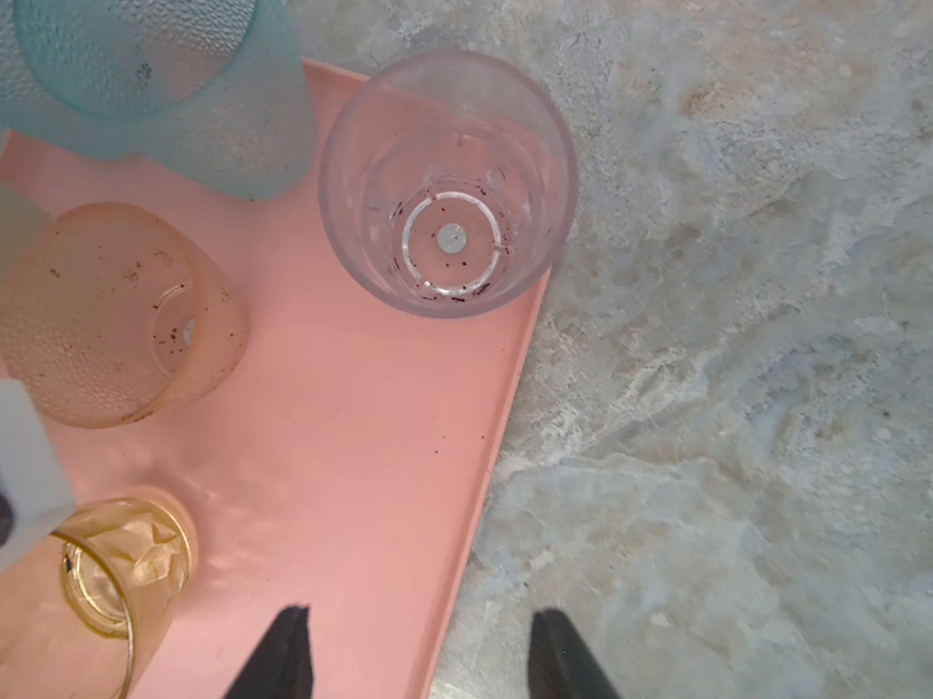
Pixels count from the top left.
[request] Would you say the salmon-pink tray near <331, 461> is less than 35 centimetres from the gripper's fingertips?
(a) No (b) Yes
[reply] b
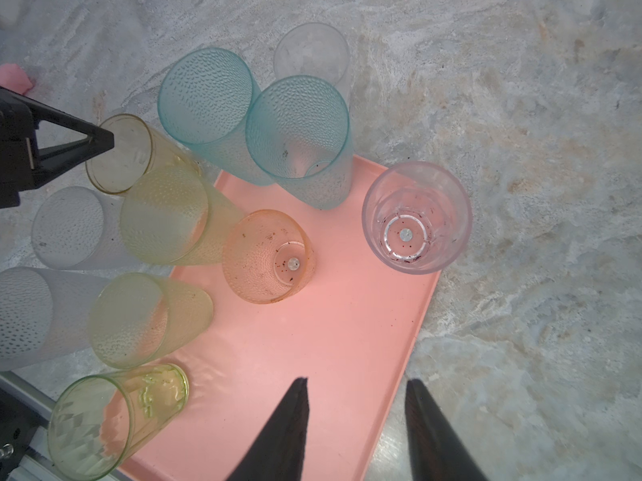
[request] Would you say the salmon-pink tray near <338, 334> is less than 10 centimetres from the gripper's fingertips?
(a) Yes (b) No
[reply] b
